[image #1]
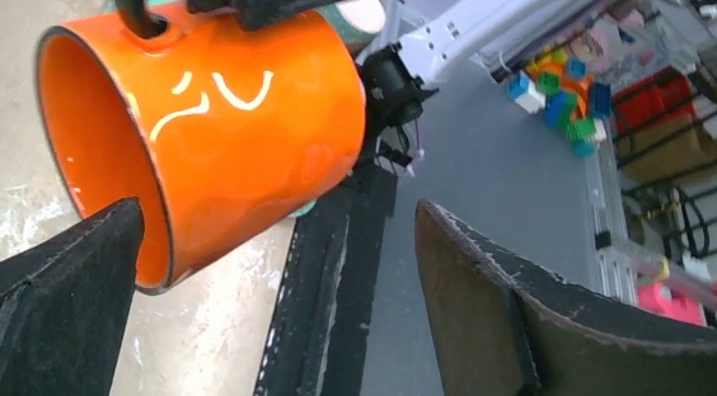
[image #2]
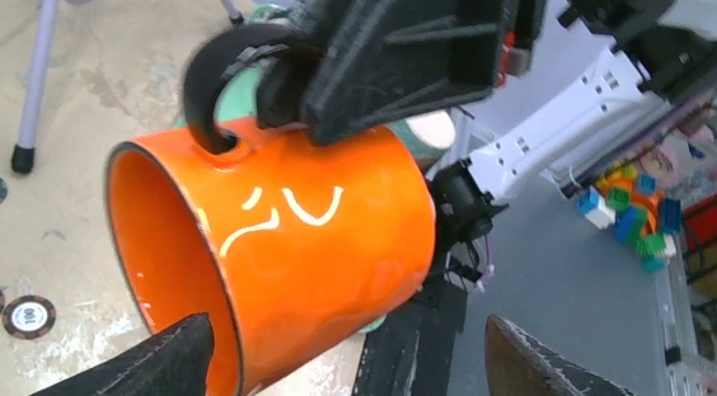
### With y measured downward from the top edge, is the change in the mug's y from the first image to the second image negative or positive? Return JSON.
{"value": "positive"}

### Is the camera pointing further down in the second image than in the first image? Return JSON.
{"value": "no"}

